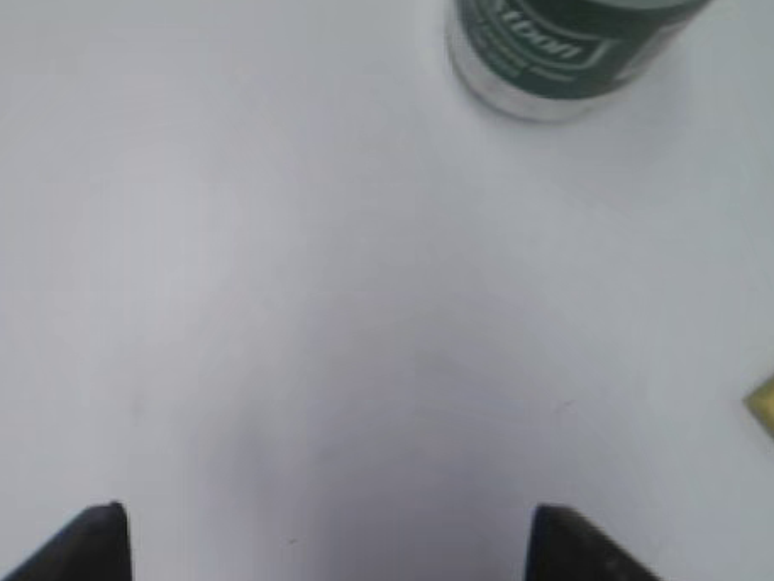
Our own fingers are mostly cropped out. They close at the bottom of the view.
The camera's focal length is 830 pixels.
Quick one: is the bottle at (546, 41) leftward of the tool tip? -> Nope.
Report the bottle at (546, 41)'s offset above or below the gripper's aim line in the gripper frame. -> Up 0.069 meters.
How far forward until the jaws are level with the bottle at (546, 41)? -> About 0.098 meters.
